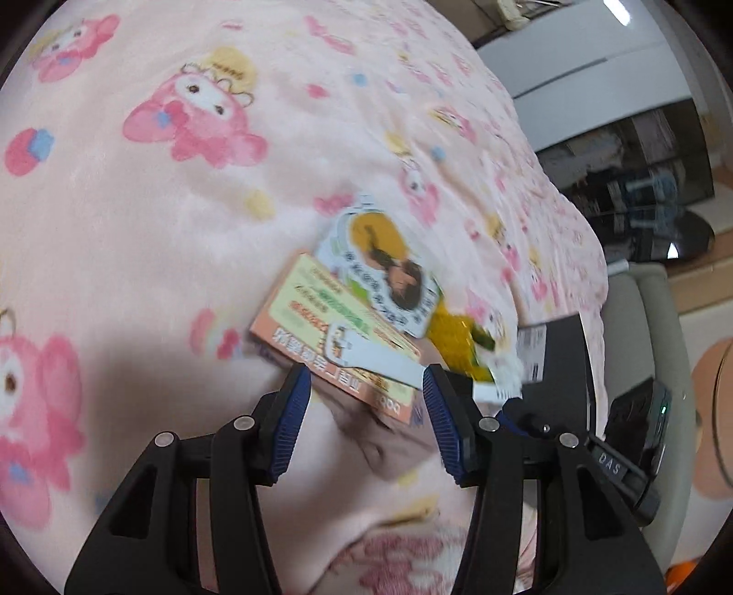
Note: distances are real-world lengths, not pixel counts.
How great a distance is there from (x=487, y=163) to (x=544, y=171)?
169.7 centimetres

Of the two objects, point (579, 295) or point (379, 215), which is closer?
point (379, 215)

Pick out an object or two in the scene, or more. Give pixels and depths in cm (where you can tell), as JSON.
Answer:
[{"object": "beige chair", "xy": [651, 321]}, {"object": "black box", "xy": [564, 353], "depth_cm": 31.0}, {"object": "orange printed card", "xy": [330, 330], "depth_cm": 14.1}, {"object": "cartoon sticker card", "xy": [390, 261], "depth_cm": 18.7}]

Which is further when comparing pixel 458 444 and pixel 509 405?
pixel 509 405

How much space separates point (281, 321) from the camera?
0.126 metres

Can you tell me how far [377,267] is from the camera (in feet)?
0.585

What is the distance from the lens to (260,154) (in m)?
0.136

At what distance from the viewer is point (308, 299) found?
139mm

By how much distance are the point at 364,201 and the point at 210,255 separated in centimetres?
11.3

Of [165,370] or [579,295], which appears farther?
[579,295]

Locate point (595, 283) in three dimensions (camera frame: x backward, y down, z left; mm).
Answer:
(-899, -66, -985)

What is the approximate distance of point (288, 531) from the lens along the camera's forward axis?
10.4cm

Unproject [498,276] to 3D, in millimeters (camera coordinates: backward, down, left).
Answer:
(-337, -28, -175)

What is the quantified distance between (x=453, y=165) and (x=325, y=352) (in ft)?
0.933

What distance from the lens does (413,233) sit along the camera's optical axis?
22.1 centimetres

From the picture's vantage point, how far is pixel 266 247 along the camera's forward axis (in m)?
0.134

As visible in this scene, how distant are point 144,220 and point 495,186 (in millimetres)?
478

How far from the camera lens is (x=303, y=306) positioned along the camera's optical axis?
13.5cm
